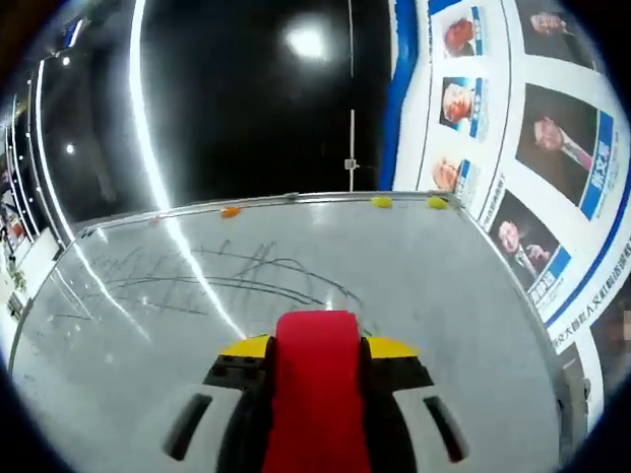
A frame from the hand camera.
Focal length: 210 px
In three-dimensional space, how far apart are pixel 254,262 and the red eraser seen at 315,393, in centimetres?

14.1 centimetres

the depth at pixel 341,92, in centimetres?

135.1 centimetres

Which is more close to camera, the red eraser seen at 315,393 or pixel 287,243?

the red eraser seen at 315,393

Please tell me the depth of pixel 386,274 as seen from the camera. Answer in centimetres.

17.3 centimetres

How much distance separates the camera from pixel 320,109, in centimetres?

144.0 centimetres

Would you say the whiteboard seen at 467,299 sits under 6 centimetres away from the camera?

no

